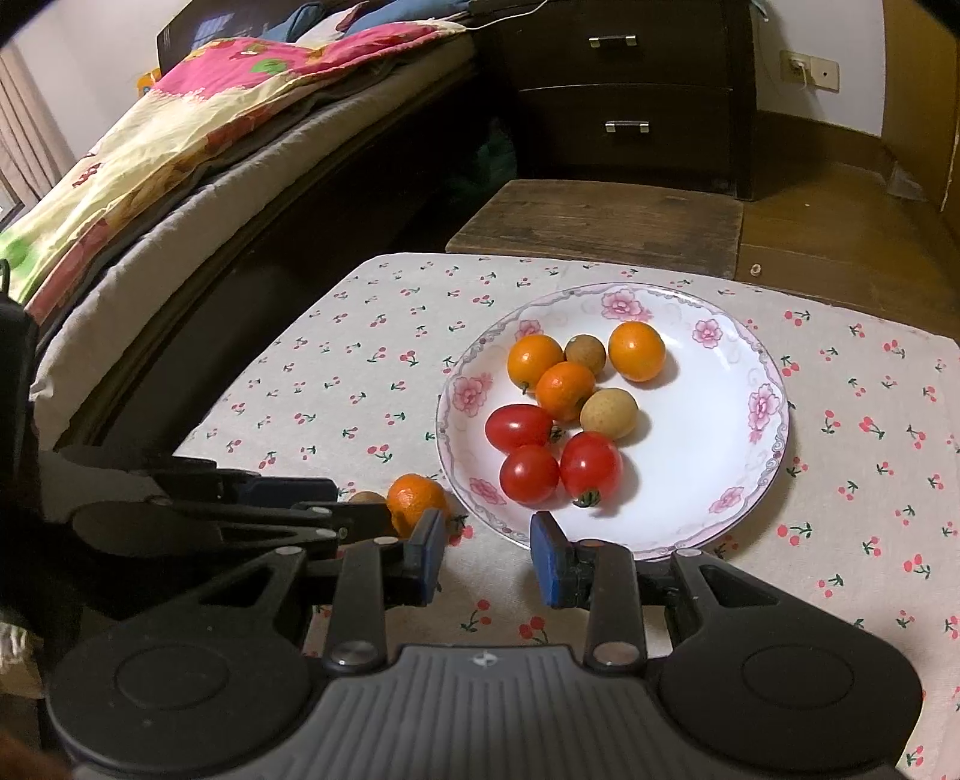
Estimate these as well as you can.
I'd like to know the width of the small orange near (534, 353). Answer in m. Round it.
0.03

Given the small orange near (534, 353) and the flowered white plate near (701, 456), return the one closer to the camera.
flowered white plate

